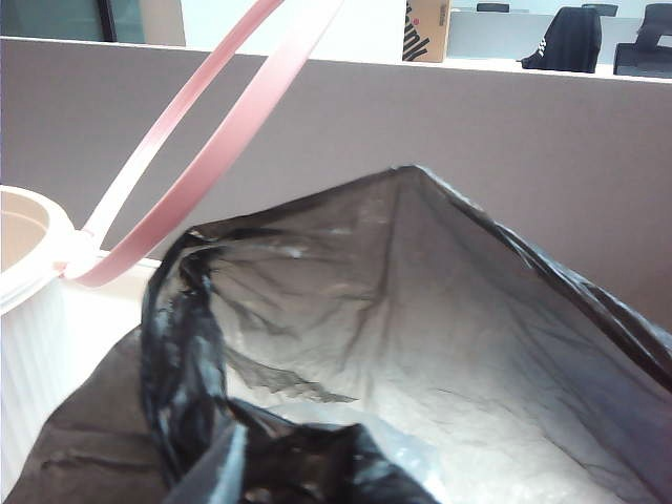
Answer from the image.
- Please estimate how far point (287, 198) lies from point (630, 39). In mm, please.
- 3494 mm.
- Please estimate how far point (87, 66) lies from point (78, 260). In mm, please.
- 459 mm.
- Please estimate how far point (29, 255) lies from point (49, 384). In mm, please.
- 97 mm.
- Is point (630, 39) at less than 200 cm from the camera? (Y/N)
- N.
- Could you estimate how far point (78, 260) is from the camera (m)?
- 0.312 m.
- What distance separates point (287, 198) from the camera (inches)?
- 25.6 in.
